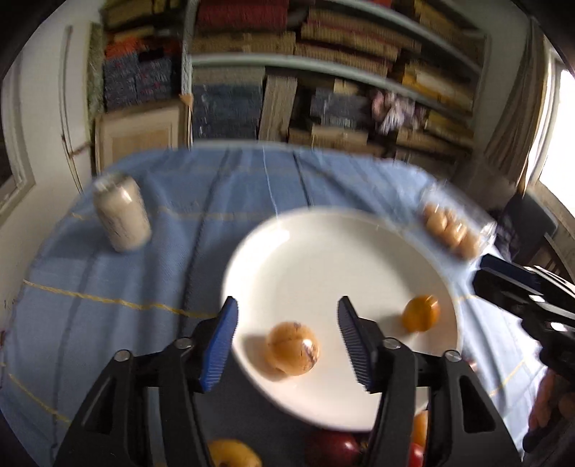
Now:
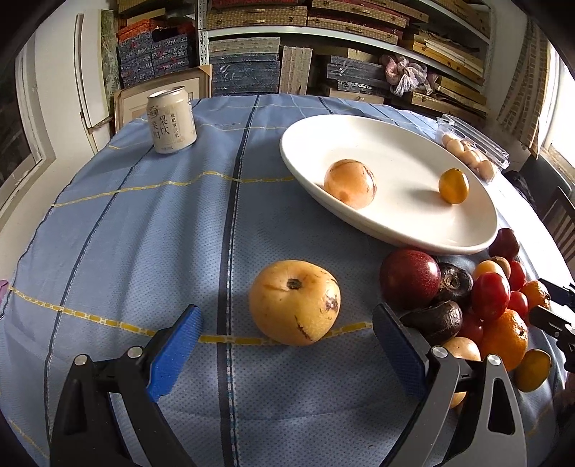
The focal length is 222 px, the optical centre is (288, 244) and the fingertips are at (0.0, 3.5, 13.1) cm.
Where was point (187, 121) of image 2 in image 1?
[136, 219]
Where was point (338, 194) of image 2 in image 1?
[275, 368]
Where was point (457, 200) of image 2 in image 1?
[420, 330]
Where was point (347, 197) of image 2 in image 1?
[283, 372]
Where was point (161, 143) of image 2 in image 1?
[113, 240]
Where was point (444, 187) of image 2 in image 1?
[408, 317]
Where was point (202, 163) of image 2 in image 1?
[151, 285]
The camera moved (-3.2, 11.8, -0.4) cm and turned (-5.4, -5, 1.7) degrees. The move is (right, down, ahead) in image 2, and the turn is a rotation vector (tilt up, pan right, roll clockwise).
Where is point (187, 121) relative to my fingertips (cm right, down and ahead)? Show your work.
Match in image 1: (136, 219)
Lens distortion: too large to triangulate
Estimated depth ≈ 23.9 cm
Right of the camera ≈ -13.5 cm
Down from the camera ≈ -16.5 cm
From the fingertips = (right, down, depth) - fingertips = (-13.5, -16.5, 23.9) - (0.0, 3.5, 13.1) = (-13.5, -20.0, 10.8) cm
Between the fingers? no
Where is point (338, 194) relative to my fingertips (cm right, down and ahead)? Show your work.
Match in image 1: (275, 368)
Lens distortion: too large to triangulate
Estimated depth ≈ 16.2 cm
Right of the camera ≈ 3.7 cm
Down from the camera ≈ -3.8 cm
From the fingertips = (right, down, depth) - fingertips = (3.7, -3.8, 16.2) - (0.0, 3.5, 13.1) = (3.7, -7.3, 3.1) cm
Between the fingers? no
